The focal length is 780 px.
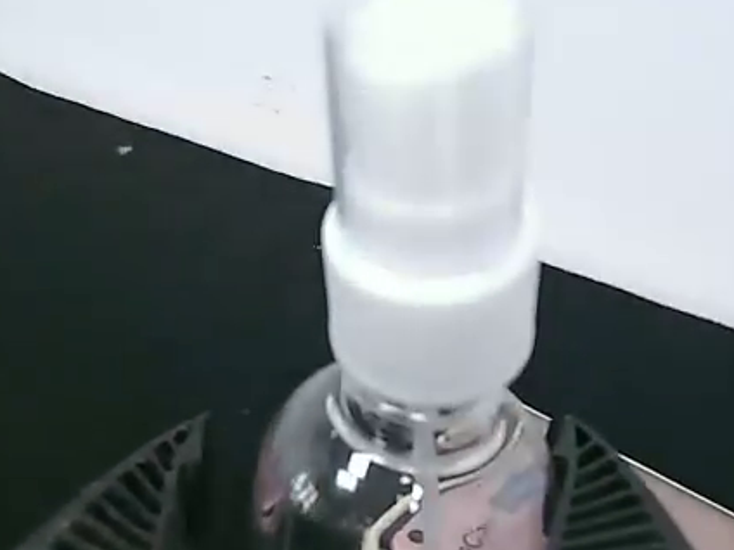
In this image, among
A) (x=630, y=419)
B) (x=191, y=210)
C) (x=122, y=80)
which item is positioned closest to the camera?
(x=630, y=419)

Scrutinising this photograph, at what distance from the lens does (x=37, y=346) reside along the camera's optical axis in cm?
24.6

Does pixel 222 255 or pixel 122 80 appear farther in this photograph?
pixel 122 80

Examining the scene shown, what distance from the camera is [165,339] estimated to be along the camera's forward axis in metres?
0.26

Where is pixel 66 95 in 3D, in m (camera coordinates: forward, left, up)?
(0.443, 0.172, 0.103)

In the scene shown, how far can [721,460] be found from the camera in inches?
9.46

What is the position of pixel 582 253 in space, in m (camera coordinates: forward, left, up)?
(0.342, -0.091, 0.009)

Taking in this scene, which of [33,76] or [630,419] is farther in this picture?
[33,76]

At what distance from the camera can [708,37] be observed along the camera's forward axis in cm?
29.3

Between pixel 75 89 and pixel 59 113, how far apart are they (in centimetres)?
5.7

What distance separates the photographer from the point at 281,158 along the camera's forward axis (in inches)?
15.29

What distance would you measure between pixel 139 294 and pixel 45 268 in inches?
1.47

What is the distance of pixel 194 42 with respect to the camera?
0.39 m

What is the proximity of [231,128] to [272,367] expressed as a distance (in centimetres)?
17.9

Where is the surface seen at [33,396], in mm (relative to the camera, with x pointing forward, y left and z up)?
(229, 100, -37)

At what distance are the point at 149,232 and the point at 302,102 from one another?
10.8 centimetres

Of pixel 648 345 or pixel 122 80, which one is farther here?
pixel 122 80

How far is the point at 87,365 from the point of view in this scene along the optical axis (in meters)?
0.24

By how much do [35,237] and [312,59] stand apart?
0.15 metres

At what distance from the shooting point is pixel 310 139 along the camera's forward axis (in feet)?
1.24

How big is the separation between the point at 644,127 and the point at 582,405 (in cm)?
12.2

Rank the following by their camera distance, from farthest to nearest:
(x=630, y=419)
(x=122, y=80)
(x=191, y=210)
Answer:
1. (x=122, y=80)
2. (x=191, y=210)
3. (x=630, y=419)

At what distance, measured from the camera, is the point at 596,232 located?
0.34 metres
